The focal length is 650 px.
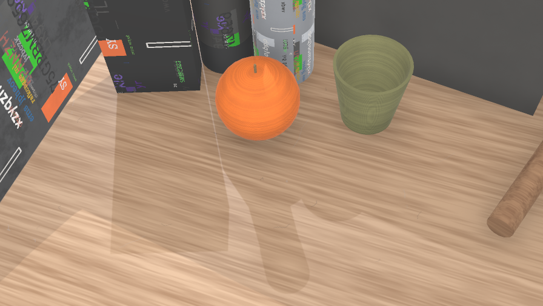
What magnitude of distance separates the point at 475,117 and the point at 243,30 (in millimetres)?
254

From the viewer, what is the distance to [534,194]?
58.5 cm

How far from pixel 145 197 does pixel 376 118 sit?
0.236 metres

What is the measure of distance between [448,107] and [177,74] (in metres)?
0.283

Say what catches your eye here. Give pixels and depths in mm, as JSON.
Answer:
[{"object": "cup", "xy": [371, 74], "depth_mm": 661}]

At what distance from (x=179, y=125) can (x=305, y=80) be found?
5.65 inches

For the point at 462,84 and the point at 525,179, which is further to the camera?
the point at 462,84

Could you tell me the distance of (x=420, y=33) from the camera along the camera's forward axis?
2.122ft

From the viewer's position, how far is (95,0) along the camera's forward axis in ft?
1.939

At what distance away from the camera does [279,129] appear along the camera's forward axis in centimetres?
62.1

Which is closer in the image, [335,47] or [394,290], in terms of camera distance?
[394,290]

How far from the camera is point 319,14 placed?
0.694 m

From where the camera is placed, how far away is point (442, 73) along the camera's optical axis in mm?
675

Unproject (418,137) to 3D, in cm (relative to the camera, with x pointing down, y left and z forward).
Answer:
(-1.6, -14.8, 65.2)

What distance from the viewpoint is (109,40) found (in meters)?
0.634

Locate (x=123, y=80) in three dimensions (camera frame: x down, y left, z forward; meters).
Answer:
(-0.076, 0.155, 0.682)

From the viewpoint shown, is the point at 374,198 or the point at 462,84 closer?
the point at 374,198

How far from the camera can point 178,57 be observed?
65.5 centimetres
